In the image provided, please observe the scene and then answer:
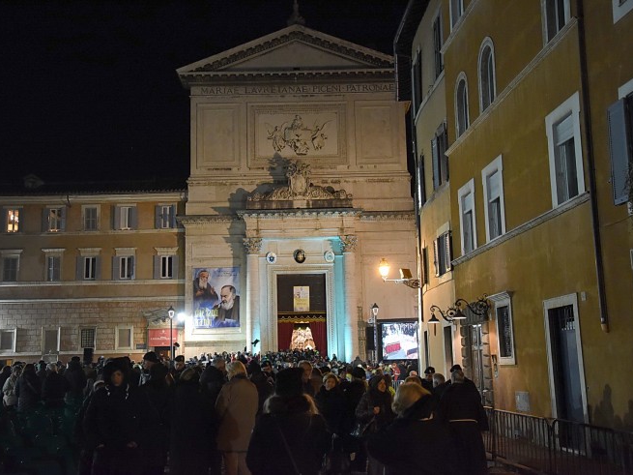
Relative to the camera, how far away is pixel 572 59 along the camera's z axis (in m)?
15.1

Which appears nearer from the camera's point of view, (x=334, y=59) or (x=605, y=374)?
(x=605, y=374)

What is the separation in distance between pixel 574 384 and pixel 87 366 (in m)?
14.4

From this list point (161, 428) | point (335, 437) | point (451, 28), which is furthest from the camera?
point (451, 28)

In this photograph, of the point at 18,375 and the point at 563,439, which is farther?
the point at 18,375

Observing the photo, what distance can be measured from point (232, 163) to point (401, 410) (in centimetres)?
4384

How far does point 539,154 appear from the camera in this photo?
17.0m

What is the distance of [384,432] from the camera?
6.47m

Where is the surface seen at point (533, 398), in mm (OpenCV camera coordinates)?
(4774, 3524, 17398)

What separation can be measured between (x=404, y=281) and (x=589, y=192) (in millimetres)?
15599

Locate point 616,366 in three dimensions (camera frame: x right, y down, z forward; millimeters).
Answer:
(5129, 2202, 13600)

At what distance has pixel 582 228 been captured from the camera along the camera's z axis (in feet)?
48.7

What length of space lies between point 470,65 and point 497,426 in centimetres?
1031

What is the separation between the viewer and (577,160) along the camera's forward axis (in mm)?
15050

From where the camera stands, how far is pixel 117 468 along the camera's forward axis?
887 cm

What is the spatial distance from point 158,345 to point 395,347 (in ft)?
53.2

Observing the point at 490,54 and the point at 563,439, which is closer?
the point at 563,439

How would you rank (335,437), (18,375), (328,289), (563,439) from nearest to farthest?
(335,437) < (563,439) < (18,375) < (328,289)

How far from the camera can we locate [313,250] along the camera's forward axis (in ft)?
157

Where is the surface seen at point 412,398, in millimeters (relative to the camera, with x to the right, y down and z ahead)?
(798, 1339, 6587)

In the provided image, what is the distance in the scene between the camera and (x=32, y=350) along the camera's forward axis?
160ft

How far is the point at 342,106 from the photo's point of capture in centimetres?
5040

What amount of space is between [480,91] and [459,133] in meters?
2.29
